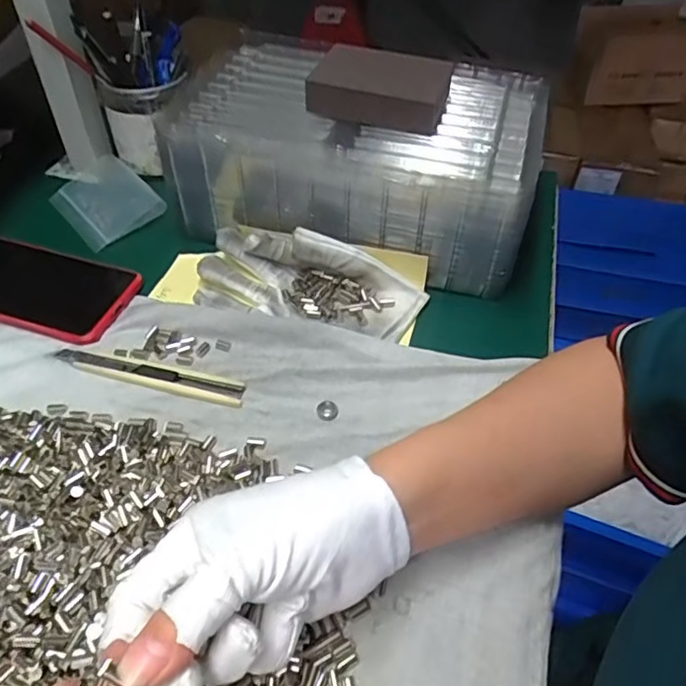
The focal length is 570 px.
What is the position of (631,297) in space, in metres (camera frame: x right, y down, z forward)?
(0.571, -0.091, 1.130)

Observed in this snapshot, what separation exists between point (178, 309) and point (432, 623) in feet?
0.879

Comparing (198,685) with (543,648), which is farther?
(543,648)

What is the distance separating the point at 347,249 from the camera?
1.408ft

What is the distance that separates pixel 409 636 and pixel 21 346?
316 millimetres

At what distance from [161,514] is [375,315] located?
8.10 inches

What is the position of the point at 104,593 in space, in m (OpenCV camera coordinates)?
(-0.118, 0.124, 0.283)

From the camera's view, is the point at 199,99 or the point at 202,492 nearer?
the point at 202,492

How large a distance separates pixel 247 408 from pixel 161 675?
194 mm

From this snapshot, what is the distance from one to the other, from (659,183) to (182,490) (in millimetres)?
1530

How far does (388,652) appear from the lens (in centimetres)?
27.8

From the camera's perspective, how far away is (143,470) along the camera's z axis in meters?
0.333

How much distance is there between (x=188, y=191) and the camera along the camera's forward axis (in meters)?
0.445

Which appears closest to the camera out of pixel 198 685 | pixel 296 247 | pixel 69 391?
pixel 198 685

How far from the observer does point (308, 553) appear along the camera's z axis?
0.223 m

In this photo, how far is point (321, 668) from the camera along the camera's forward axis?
0.888 ft

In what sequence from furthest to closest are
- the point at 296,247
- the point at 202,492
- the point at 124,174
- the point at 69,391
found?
the point at 124,174 > the point at 296,247 > the point at 69,391 > the point at 202,492

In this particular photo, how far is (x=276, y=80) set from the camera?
459 millimetres

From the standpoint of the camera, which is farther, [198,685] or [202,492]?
[202,492]

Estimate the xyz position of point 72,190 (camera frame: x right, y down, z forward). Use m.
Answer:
(-0.244, -0.138, 0.516)

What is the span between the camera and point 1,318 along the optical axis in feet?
1.355

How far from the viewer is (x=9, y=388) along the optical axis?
375 millimetres

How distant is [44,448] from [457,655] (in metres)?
0.256
